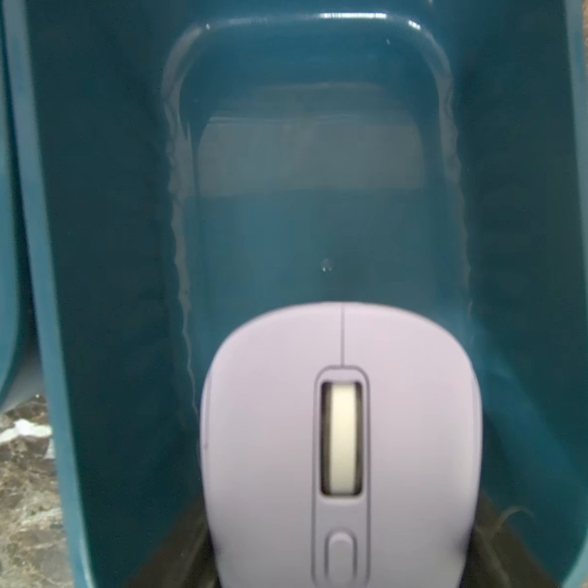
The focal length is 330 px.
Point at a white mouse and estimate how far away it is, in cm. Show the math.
Position in the image: (330, 486)
Opposite edges: (201, 445), (480, 445)
Size in pixels = 480 - 201 = 279 px
True size ≈ 5.5 cm
Distance from the camera = focal length × true size / size in pixels = 330 × 5.5 / 279 = 6.5 cm
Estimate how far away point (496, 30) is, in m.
0.127
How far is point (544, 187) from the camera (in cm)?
11.2
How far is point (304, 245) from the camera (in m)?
0.157
